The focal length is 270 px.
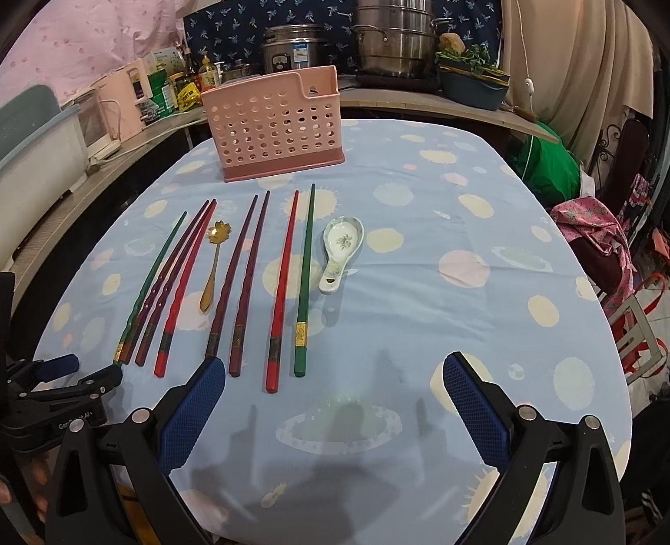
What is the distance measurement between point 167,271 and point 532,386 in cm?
35.1

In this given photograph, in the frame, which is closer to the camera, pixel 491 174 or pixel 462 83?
pixel 491 174

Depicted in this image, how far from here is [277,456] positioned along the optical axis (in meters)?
0.133

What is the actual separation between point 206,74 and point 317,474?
128.8cm

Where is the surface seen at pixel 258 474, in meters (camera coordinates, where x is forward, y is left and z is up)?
(0.124, 0.046, -0.121)

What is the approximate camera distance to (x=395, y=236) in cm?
25.6

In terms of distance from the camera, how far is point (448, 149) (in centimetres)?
41.3

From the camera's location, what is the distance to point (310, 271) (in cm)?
23.4

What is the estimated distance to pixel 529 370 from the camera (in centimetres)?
15.2

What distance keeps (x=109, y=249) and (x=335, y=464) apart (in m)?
0.404

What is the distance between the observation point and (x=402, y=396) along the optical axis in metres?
0.155

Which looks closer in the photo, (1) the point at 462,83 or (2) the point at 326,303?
(2) the point at 326,303

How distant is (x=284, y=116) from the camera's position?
31.1cm

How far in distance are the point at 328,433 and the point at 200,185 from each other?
39.7cm

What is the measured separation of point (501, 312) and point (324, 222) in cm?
19.3

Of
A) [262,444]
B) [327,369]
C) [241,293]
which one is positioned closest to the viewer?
[262,444]

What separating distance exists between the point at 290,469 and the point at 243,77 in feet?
3.913

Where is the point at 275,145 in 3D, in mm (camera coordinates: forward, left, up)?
(341, 82, 178)

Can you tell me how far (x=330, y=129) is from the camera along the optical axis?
339mm

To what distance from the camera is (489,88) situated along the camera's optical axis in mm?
544

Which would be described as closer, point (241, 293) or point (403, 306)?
point (403, 306)

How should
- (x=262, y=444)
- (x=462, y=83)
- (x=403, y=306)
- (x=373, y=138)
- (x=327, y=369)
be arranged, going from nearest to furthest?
(x=262, y=444) → (x=327, y=369) → (x=403, y=306) → (x=373, y=138) → (x=462, y=83)

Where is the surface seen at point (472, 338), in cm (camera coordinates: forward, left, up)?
(17.7, -10.1, -4.8)
